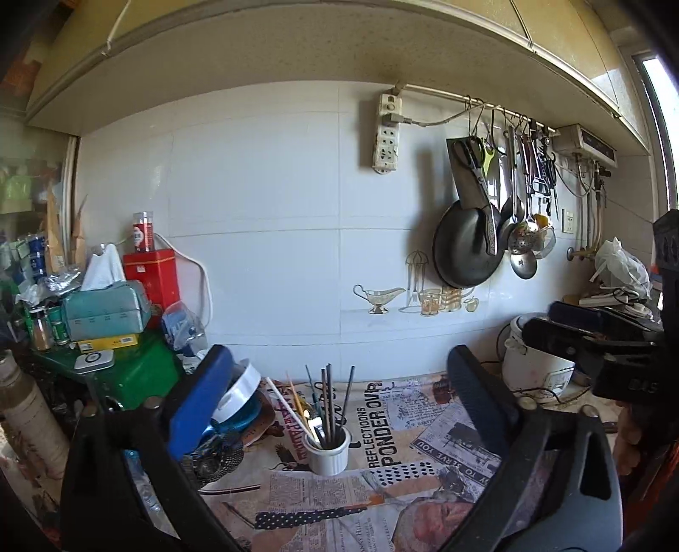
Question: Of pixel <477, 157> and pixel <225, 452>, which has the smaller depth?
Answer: Pixel <225, 452>

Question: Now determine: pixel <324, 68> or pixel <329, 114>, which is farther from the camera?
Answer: Pixel <329, 114>

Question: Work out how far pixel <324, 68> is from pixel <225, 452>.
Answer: 86.0cm

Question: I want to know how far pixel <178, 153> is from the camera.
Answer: 51.8cm

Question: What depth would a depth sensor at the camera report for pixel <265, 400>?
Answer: 56.3cm

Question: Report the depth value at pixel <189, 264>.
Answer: 57.8cm

